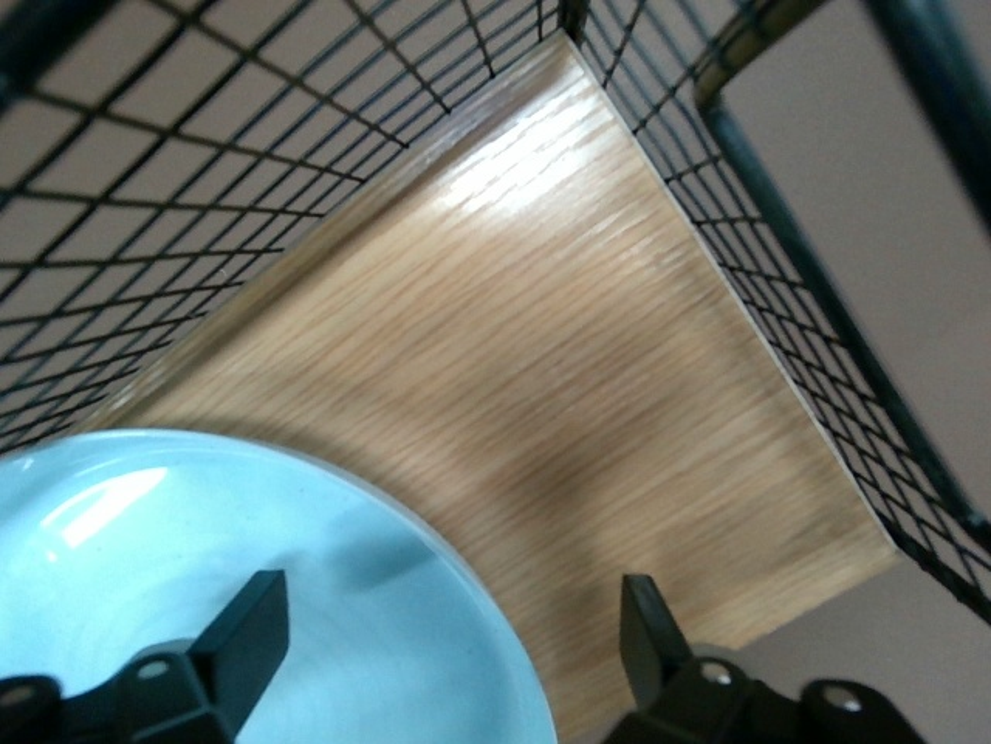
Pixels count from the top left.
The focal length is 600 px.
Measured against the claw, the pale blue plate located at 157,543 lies left.
